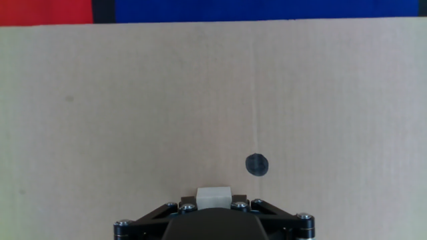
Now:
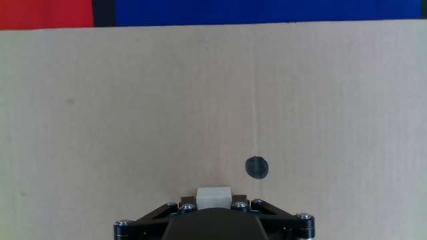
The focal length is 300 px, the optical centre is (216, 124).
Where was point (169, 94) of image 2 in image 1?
[169, 91]
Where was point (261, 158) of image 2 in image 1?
[261, 155]
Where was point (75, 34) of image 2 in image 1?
[75, 31]
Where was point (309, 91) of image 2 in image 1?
[309, 89]
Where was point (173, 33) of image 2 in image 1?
[173, 30]
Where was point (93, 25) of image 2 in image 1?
[93, 21]
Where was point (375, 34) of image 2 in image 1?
[374, 32]
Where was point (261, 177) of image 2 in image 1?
[261, 174]
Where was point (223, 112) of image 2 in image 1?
[223, 109]
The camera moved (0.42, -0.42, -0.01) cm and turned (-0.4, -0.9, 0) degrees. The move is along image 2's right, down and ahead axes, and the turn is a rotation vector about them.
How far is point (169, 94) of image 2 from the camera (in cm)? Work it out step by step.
Same point in image 1: (169, 91)
Lens distortion: small
Corrected for the turn = (169, 91) rotated by (0.4, 0.9, 0) degrees = (174, 89)
Disparity in x = 174 - 169 = 5 px, too small to triangulate
Depth by eye ≈ 27.6 cm
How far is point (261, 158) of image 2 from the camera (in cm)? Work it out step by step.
Same point in image 1: (261, 155)
Lens distortion: small
Corrected for the turn = (261, 155) rotated by (0.4, 0.9, 0) degrees = (266, 153)
Disparity in x = 266 - 261 = 5 px, too small to triangulate
Depth by eye ≈ 27.9 cm
